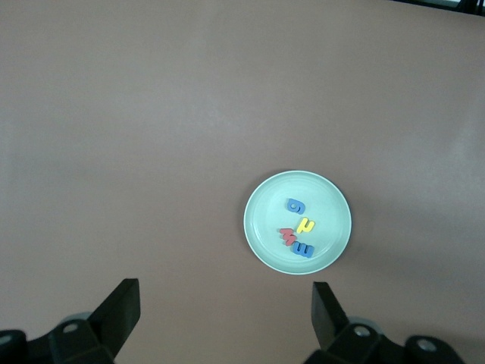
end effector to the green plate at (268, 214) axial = 41.3 cm
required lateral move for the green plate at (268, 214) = right
